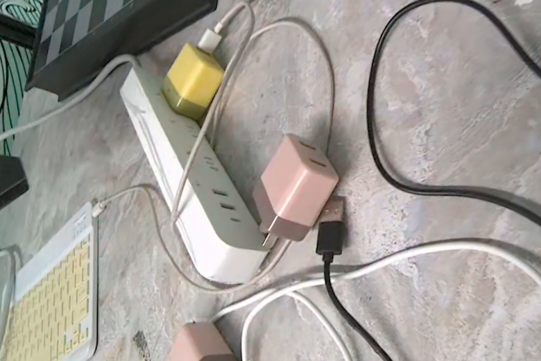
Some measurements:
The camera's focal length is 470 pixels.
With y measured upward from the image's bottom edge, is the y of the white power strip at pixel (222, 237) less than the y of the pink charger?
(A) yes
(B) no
(A)
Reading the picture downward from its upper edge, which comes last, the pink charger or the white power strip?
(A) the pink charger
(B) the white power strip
(B)
